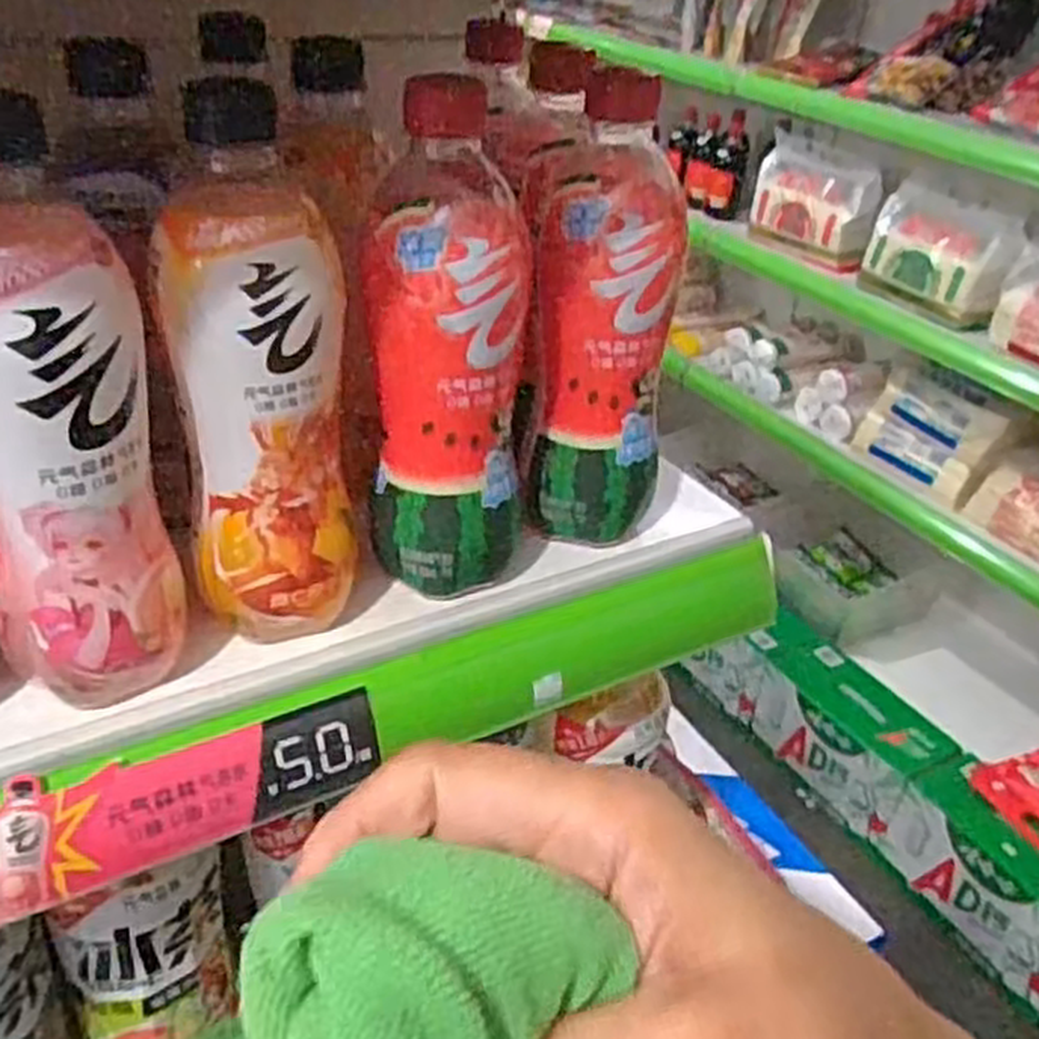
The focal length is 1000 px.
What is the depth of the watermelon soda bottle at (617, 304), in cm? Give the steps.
Edges: (617, 64), (599, 544)
Real size ≈ 21.5 cm
Size in the image = √((617 - 599)² + (544 - 64)²) = 480 px
Distance from the camera = focal length × real size / size in the image = 1000 × 21.5 / 480 = 44.8 cm
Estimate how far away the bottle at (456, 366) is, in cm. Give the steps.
Edges: (446, 71), (446, 600)
Real size ≈ 21.4 cm
Size in the image = 600 - 71 = 529 px
Distance from the camera = focal length × real size / size in the image = 1000 × 21.4 / 529 = 40.5 cm
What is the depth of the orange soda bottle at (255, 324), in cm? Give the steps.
Edges: (219, 74), (301, 635)
Real size ≈ 21.6 cm
Size in the image = √((301 - 219)² + (635 - 74)²) = 567 px
Distance from the camera = focal length × real size / size in the image = 1000 × 21.6 / 567 = 38.1 cm
